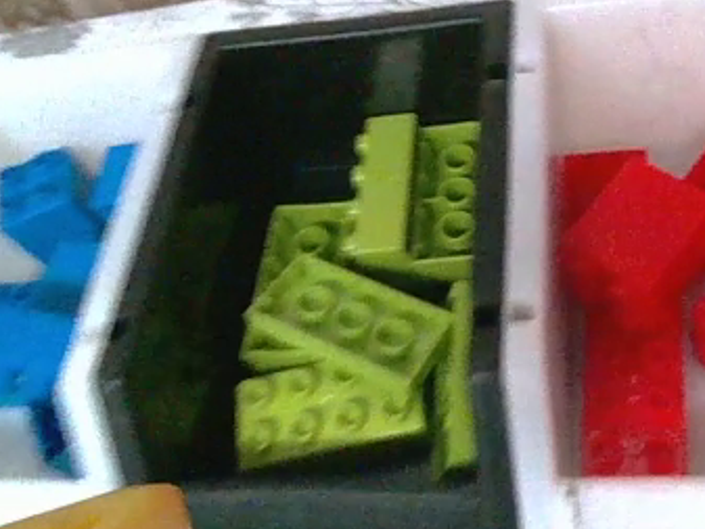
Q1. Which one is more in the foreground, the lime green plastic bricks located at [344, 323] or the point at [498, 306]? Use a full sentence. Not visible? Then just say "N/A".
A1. Looking at the lime green plastic bricks located at [344, 323] and the point at [498, 306], what sits nearer the lens is the point at [498, 306].

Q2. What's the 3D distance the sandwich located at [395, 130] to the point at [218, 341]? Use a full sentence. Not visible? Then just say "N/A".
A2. N/A

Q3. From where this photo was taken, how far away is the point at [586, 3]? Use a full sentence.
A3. The point at [586, 3] sits 26.4 centimetres from the camera.

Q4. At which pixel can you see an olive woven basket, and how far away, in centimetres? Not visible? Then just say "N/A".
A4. N/A

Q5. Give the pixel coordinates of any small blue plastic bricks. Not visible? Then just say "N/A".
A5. [17, 339]

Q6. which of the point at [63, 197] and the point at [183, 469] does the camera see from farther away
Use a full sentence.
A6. Looking at the point at [63, 197] and the point at [183, 469], the one further back is the point at [63, 197].

